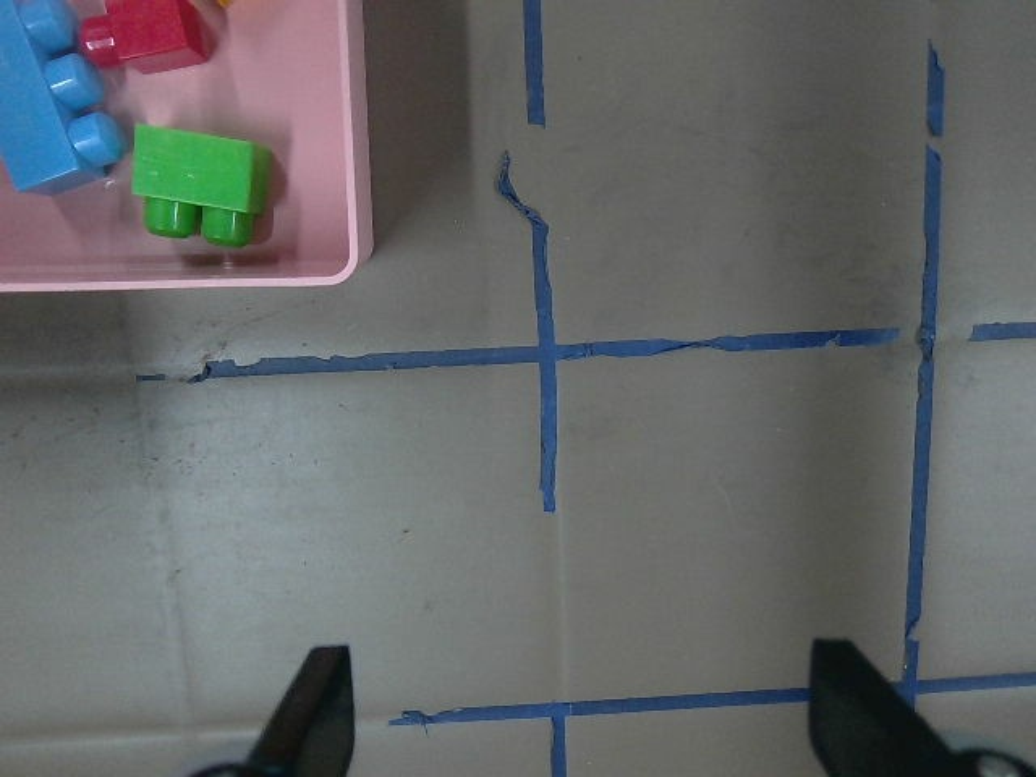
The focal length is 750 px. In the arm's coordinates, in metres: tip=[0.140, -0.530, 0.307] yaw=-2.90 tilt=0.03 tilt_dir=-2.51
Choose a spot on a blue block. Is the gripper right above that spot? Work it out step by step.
Blue block: at (55, 149)
Spot straight below the gripper: (526, 432)
Offset right in the image: about -0.251 m
Offset up in the image: about 0.169 m
Image right, in the arm's axes = (cos(yaw), sin(yaw)) = (cos(-2.90), sin(-2.90)) = (-0.971, -0.239)
Image up, in the arm's axes = (-sin(yaw), cos(yaw)) = (0.239, -0.971)
Move = offset right * image right + offset up * image up = -0.251 * (-0.971, -0.239) + 0.169 * (0.239, -0.971) = (0.284, -0.104) m
New position = tip + move = (0.140, -0.530) + (0.284, -0.104) = (0.424, -0.634) m
Length of the move = sqrt(0.284^2 + (-0.104)^2) = 0.302 m
Lined up (within 0.02 m)? 0.302 >= 0.02, so no
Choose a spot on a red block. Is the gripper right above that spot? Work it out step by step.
Red block: at (152, 36)
Spot straight below the gripper: (526, 432)
Offset right in the image: about -0.195 m
Offset up in the image: about 0.227 m
Image right, in the arm's axes = (cos(yaw), sin(yaw)) = (cos(-2.90), sin(-2.90)) = (-0.971, -0.239)
Image up, in the arm's axes = (-sin(yaw), cos(yaw)) = (0.239, -0.971)
Move = offset right * image right + offset up * image up = -0.195 * (-0.971, -0.239) + 0.227 * (0.239, -0.971) = (0.244, -0.174) m
New position = tip + move = (0.140, -0.530) + (0.244, -0.174) = (0.384, -0.704) m
Length of the move = sqrt(0.244^2 + (-0.174)^2) = 0.300 m
Lined up (within 0.02 m)? 0.300 >= 0.02, so no
